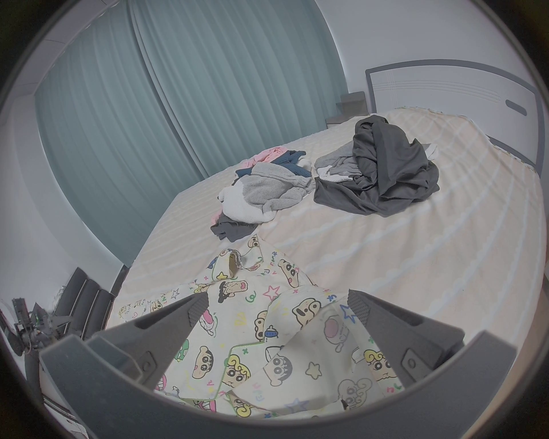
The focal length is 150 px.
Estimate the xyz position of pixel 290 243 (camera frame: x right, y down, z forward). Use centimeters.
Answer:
(3.3, 4.9, 30.0)

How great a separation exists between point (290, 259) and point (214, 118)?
132.0 centimetres

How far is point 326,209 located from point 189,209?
675mm

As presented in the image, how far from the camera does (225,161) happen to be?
4.154ft

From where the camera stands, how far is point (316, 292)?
0.180 m

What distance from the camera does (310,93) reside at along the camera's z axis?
3.697 feet

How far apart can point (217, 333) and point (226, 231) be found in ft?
0.801

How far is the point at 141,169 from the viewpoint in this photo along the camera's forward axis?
105.4 centimetres

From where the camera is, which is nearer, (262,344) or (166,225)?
(262,344)

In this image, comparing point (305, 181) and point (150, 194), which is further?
point (150, 194)

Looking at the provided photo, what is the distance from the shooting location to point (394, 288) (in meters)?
0.162

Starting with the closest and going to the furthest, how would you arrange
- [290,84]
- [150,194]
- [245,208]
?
[245,208], [290,84], [150,194]

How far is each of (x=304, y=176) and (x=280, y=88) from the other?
1.195 meters

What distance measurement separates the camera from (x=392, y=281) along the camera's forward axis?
17.1cm

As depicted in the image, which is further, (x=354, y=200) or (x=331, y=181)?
(x=331, y=181)

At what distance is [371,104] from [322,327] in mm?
1738

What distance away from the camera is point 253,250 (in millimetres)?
293

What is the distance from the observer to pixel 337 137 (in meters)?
0.764

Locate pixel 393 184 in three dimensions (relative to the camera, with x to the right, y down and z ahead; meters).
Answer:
(0.218, -0.065, 0.224)

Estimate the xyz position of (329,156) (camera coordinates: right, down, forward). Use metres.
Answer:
(0.182, -0.212, 0.453)

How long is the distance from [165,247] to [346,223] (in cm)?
61.3

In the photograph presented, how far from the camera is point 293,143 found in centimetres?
99.4

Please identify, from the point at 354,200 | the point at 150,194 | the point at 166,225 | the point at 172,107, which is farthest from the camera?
the point at 150,194
